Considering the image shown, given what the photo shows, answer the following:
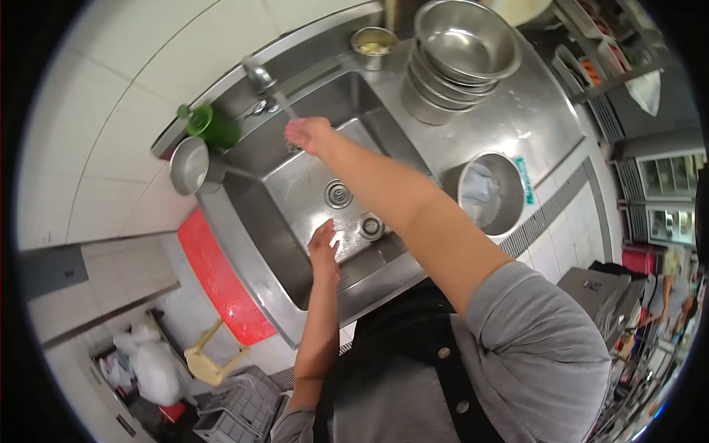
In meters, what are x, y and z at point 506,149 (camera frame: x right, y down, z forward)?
(0.431, -0.213, 0.577)

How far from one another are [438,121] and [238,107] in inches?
22.44

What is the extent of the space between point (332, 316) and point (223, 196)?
45.2 cm

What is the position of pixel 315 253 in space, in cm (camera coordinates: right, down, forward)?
(-10.5, 7.2, 46.4)

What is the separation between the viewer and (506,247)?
1.50 metres

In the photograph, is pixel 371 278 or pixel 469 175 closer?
pixel 469 175

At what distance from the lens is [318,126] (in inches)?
16.15

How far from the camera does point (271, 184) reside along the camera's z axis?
2.964ft

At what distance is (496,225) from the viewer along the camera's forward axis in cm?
56.1

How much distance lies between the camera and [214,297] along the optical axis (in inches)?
33.85

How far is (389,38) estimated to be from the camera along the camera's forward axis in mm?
474

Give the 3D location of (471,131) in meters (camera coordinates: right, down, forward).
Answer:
(0.305, -0.254, 0.572)

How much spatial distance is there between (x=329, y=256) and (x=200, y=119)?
1.437 ft

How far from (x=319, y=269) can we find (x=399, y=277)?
0.781 ft

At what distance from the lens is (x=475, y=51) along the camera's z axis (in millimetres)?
344

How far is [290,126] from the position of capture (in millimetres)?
488

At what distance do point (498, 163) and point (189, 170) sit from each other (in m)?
0.92

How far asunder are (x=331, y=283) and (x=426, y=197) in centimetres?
27.2

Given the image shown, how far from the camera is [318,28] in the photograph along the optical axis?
0.40 meters
